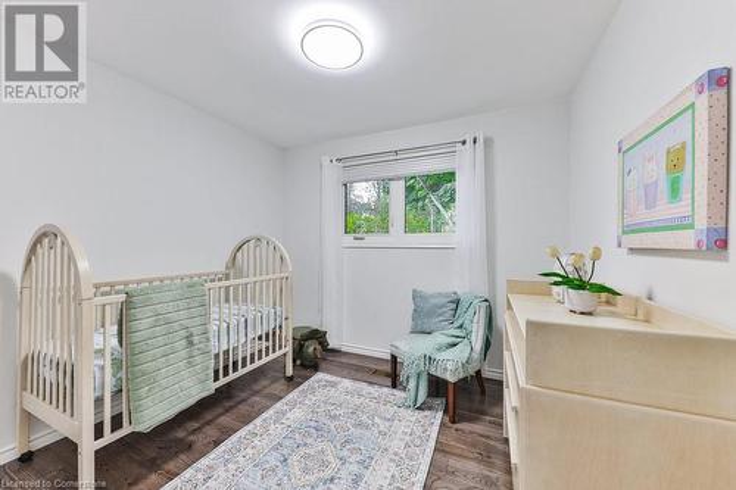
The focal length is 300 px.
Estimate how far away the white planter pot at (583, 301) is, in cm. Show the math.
Endpoints: (564, 301), (598, 301)
Real size ≈ 12.5 cm
Size in the image = 598 - 564 = 34 px
Distance = focal length · real size / size in the image = 300 · 12.5 / 34 = 110.3 cm
